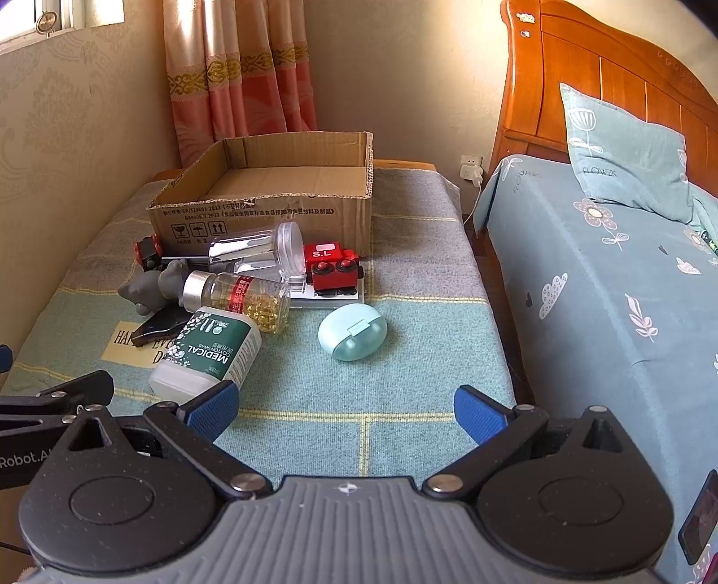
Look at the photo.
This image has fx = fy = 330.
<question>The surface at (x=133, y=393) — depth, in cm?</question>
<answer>24.7 centimetres</answer>
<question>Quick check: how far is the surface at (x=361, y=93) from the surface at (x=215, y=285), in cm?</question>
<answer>105.9 centimetres</answer>
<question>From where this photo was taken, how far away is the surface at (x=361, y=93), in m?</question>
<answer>1.011 metres</answer>
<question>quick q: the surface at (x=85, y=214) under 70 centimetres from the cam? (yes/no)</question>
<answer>yes</answer>
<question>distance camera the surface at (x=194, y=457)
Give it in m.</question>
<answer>0.062 metres</answer>
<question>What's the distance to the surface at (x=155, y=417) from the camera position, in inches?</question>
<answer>3.0 inches</answer>
